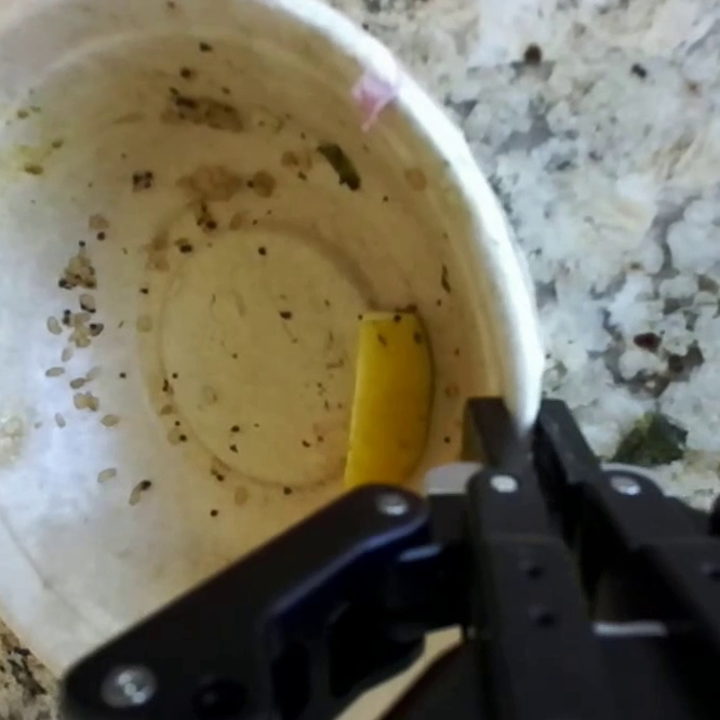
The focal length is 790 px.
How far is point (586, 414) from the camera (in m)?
0.23
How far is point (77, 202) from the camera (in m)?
0.22
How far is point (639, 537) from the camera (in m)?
0.12
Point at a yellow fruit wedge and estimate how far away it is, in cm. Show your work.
Position in the image: (390, 401)
Edge pixels: (353, 397), (433, 405)
Apparent span = √((433 - 353)² + (405 - 397)²) = 80 px
Physical span ≈ 2.1 cm
Distance = focal length · physical span / apparent span = 790 · 2.1 / 80 = 20.7 cm
